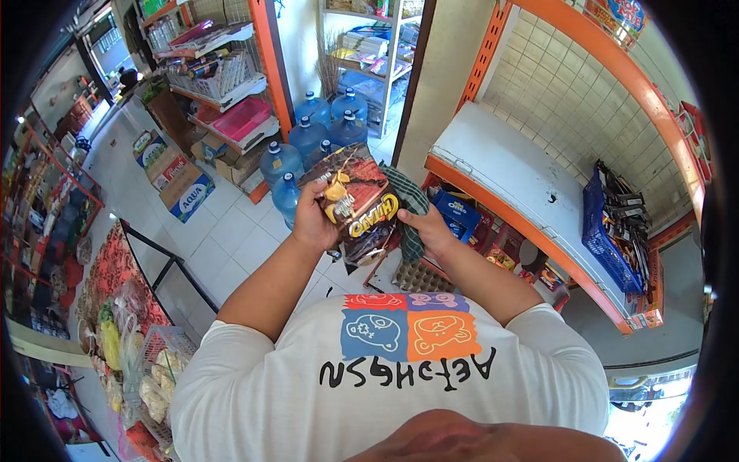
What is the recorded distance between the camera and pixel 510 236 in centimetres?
88.5

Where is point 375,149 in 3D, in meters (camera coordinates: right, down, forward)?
(0.141, -0.782, 2.024)

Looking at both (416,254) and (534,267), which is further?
(534,267)

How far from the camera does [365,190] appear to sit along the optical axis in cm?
34.3

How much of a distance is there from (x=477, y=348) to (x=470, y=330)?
28 mm

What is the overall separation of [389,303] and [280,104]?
1.423 meters

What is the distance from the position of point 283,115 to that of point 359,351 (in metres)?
1.507

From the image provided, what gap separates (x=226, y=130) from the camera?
1.225 metres

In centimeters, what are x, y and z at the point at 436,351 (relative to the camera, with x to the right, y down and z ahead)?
(7.9, 11.8, 21.3)

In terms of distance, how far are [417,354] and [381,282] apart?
1.140 metres

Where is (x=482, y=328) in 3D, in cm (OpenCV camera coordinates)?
(14.1, 10.5, 23.1)

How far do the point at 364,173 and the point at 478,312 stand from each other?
0.829ft

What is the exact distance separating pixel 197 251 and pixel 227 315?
167.1cm

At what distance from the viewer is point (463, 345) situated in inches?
8.32

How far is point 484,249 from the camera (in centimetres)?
82.2

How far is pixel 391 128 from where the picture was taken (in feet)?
6.363

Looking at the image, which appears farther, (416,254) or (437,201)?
(437,201)

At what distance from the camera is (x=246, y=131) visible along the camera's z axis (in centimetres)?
128.6

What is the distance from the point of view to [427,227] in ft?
1.215

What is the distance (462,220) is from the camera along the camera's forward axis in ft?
2.510
